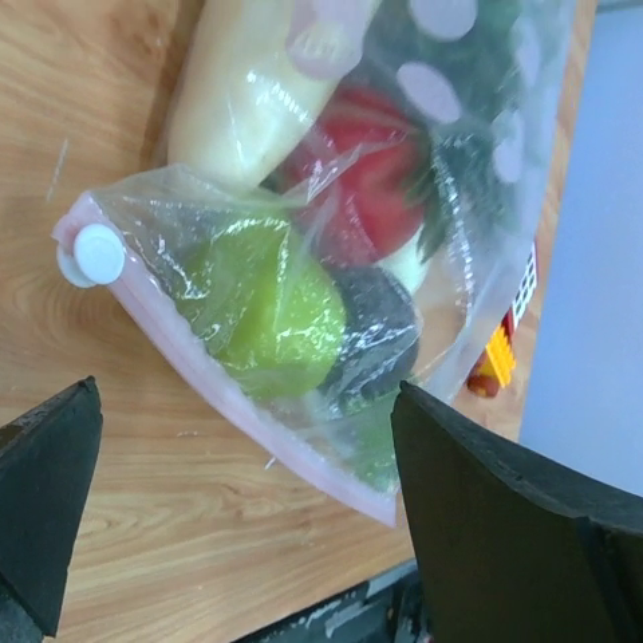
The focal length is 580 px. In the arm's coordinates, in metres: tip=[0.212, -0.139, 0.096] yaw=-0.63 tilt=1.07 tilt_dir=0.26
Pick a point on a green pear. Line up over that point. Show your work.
Green pear: at (269, 302)
Going straight down, the gripper lands at: (54, 349)
Offset right in the image ~ 0.044 m
Offset up in the image ~ 0.019 m
Image right, in the arm's axes = (cos(yaw), sin(yaw)) = (cos(-0.63), sin(-0.63)) = (0.808, -0.589)
Image up, in the arm's axes = (-sin(yaw), cos(yaw)) = (0.589, 0.808)
Move = offset right * image right + offset up * image up = 0.044 * (0.808, -0.589) + 0.019 * (0.589, 0.808) = (0.047, -0.011) m
Goal = tip + move = (0.212, -0.139) + (0.047, -0.011) = (0.259, -0.150) m
Distance to move = sqrt(0.047**2 + (-0.011)**2) = 0.048 m
Lined up already (within 0.02 m)? 0.048 >= 0.02, so no
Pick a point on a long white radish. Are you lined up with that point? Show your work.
Long white radish: at (256, 81)
Going straight down, the gripper lands at: (54, 349)
Offset right in the image ~ 0.046 m
Offset up in the image ~ 0.093 m
Image right, in the arm's axes = (cos(yaw), sin(yaw)) = (cos(-0.63), sin(-0.63)) = (0.808, -0.589)
Image up, in the arm's axes = (-sin(yaw), cos(yaw)) = (0.589, 0.808)
Move = offset right * image right + offset up * image up = 0.046 * (0.808, -0.589) + 0.093 * (0.589, 0.808) = (0.092, 0.048) m
Goal = tip + move = (0.212, -0.139) + (0.092, 0.048) = (0.304, -0.091) m
Distance to move = sqrt(0.092**2 + 0.048**2) = 0.104 m
Lined up (within 0.02 m)? 0.104 >= 0.02, so no
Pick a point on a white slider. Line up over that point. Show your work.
White slider: at (91, 255)
Going straight down, the gripper lands at: (54, 349)
Offset right in the image ~ -0.024 m, ignoring height (the point only appears right of the landing spot because of the viewpoint)
Offset up in the image ~ 0.035 m
Image right, in the arm's axes = (cos(yaw), sin(yaw)) = (cos(-0.63), sin(-0.63)) = (0.808, -0.589)
Image up, in the arm's axes = (-sin(yaw), cos(yaw)) = (0.589, 0.808)
Move = offset right * image right + offset up * image up = -0.024 * (0.808, -0.589) + 0.035 * (0.589, 0.808) = (0.001, 0.042) m
Goal = tip + move = (0.212, -0.139) + (0.001, 0.042) = (0.213, -0.097) m
Distance to move = sqrt(0.001**2 + 0.042**2) = 0.042 m
Lined up already (within 0.02 m)? 0.042 >= 0.02, so no
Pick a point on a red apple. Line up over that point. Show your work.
Red apple: at (370, 168)
Going straight down, the gripper lands at: (54, 349)
Offset right in the image ~ 0.080 m
Offset up in the image ~ 0.067 m
Image right, in the arm's axes = (cos(yaw), sin(yaw)) = (cos(-0.63), sin(-0.63)) = (0.808, -0.589)
Image up, in the arm's axes = (-sin(yaw), cos(yaw)) = (0.589, 0.808)
Move = offset right * image right + offset up * image up = 0.080 * (0.808, -0.589) + 0.067 * (0.589, 0.808) = (0.104, 0.007) m
Goal = tip + move = (0.212, -0.139) + (0.104, 0.007) = (0.316, -0.132) m
Distance to move = sqrt(0.104**2 + 0.007**2) = 0.104 m
Lined up already (within 0.02 m)? 0.104 >= 0.02, so no
